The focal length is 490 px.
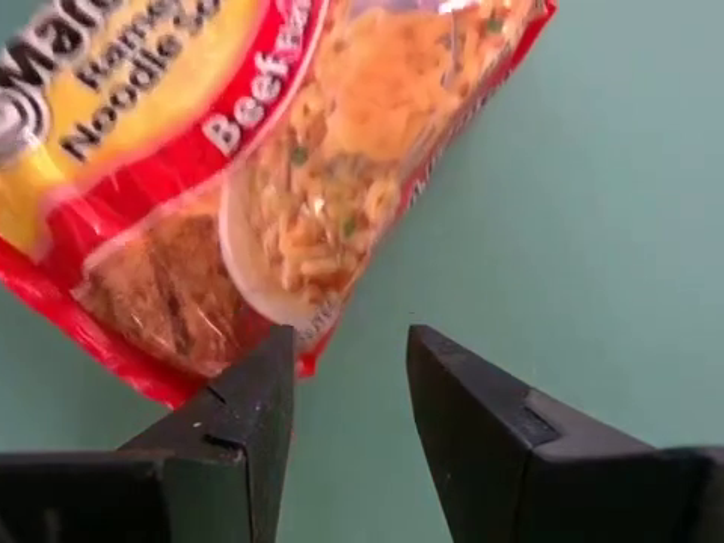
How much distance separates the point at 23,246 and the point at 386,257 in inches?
3.63

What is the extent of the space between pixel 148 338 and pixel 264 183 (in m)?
0.043

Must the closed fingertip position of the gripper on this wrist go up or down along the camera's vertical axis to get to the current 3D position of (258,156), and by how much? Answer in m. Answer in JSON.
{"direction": "up", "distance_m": 0.045}

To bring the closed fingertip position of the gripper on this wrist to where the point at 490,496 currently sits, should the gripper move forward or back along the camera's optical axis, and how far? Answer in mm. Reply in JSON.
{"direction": "back", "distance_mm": 38}

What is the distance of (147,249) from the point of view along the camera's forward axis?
10.6cm

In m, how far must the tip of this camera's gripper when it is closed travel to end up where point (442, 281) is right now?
0.044

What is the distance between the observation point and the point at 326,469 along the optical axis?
5.19 inches

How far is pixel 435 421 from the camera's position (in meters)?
0.092

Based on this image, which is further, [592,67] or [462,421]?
[592,67]

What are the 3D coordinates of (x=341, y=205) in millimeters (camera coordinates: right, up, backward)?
(-5, 15, -114)

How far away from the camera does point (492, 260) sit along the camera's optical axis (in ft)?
0.482

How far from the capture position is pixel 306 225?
0.112 metres

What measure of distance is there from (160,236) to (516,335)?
0.099 m

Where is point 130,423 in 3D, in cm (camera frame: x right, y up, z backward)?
(-6.3, -4.2, -12.9)

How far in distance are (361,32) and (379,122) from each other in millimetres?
24

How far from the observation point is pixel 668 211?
15.4 cm

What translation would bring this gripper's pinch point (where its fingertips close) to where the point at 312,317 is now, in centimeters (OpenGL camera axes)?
(-1.2, 0.8, -0.3)

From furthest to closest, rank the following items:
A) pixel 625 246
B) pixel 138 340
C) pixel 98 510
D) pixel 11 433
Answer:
pixel 625 246, pixel 11 433, pixel 138 340, pixel 98 510

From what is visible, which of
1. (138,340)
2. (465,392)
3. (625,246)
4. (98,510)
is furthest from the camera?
(625,246)

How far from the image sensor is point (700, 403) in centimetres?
14.4

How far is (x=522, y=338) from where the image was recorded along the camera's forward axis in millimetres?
143

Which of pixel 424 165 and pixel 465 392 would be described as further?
pixel 424 165

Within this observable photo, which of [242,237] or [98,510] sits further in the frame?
[242,237]

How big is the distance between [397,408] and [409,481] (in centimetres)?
1.9

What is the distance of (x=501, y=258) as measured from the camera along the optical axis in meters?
0.147

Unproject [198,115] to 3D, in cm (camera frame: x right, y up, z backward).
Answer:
(-3.8, 3.6, -11.1)

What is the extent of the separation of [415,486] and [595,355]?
0.205 ft
